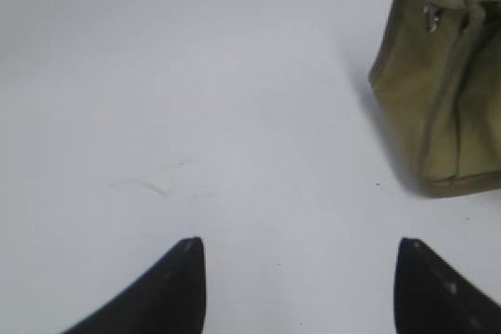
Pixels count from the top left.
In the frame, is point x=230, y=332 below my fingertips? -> yes
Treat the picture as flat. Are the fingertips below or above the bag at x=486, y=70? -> below
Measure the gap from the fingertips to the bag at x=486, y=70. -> 281 mm
